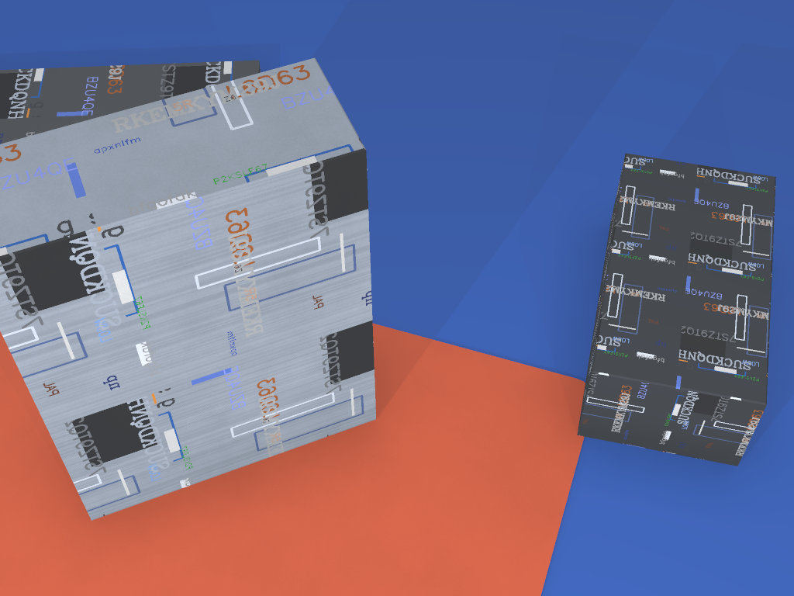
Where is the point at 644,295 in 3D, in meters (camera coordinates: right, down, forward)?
(0.137, -0.002, 0.629)

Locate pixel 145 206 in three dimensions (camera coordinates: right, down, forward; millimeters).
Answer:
(-102, -37, 464)

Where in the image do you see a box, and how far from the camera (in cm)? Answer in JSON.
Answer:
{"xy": [191, 282], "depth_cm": 50.4}

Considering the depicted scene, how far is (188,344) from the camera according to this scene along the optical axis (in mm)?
536

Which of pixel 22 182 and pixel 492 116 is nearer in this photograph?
pixel 22 182

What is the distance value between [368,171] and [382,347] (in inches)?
5.82

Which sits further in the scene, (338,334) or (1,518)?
(1,518)

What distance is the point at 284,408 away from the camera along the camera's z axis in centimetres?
61.1

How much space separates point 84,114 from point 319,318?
32.7cm

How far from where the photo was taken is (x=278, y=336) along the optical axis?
559 millimetres

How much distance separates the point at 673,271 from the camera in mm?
639

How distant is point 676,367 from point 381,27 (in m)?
0.397

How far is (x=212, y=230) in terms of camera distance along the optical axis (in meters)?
0.483

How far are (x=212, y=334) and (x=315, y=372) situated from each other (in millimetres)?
77

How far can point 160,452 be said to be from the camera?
0.595 m

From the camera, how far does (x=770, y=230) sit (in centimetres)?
65.7

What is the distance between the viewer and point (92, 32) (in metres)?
0.868

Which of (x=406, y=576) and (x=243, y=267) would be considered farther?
(x=406, y=576)
